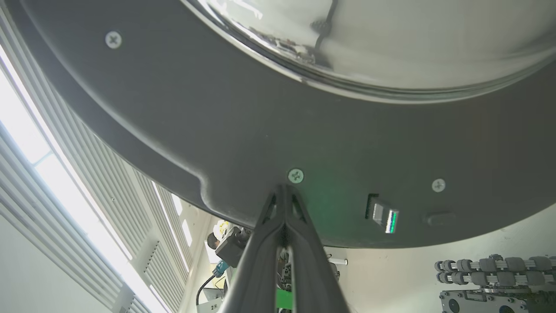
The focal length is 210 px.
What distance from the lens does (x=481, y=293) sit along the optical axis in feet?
0.896
